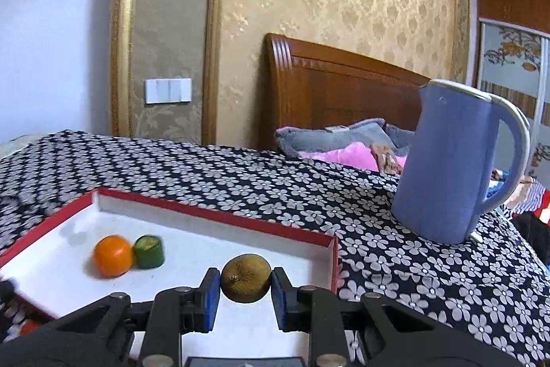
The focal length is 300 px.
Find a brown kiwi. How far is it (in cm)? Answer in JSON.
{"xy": [246, 278], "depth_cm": 13.3}
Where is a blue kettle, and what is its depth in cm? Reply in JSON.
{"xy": [450, 166], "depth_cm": 34.6}
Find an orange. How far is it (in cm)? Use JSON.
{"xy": [113, 256], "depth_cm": 26.8}
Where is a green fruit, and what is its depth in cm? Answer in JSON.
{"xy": [148, 251], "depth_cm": 28.0}
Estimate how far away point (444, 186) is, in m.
0.36
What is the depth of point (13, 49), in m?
0.71
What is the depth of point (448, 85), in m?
0.32
